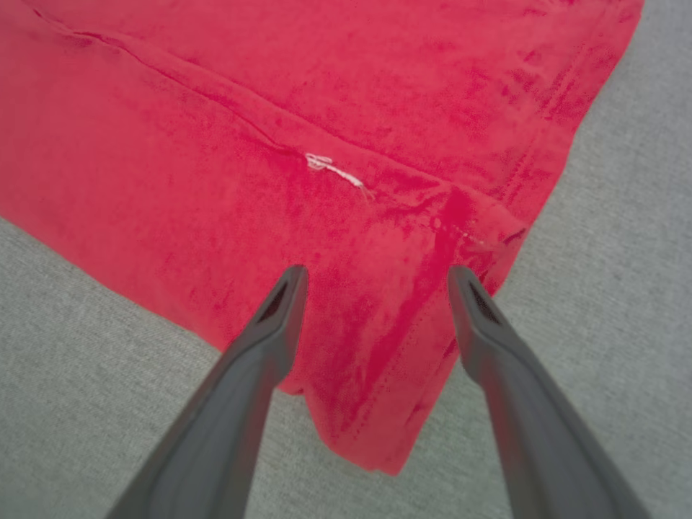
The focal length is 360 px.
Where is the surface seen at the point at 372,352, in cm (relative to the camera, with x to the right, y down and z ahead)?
(1.0, 3.5, 13.5)

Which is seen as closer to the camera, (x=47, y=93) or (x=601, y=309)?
(x=601, y=309)

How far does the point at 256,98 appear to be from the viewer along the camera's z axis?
15.9 centimetres

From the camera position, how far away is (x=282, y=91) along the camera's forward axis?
0.16 m

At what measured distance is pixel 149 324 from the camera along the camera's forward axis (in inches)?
5.95

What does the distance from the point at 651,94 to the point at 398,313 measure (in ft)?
0.54

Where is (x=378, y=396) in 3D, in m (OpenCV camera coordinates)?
(0.012, 0.051, 0.132)

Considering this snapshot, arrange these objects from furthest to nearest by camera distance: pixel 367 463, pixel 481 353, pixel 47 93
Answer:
1. pixel 47 93
2. pixel 367 463
3. pixel 481 353

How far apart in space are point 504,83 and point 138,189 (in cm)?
16.8

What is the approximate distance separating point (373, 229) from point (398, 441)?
82 mm

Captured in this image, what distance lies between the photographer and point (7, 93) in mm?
170

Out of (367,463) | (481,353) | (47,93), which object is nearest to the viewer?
(481,353)

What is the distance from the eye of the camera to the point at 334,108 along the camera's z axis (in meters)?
0.16

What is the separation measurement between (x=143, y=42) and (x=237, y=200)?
9.5 centimetres

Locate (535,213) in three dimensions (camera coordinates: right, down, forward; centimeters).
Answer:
(8.0, -1.9, 14.4)

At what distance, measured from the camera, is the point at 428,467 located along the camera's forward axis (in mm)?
135

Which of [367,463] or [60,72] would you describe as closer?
[367,463]

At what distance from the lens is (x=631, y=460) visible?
130 millimetres

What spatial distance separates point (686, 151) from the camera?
0.495 ft

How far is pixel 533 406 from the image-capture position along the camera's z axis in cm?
6.5

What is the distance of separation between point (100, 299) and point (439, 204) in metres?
0.15

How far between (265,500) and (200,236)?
0.358ft
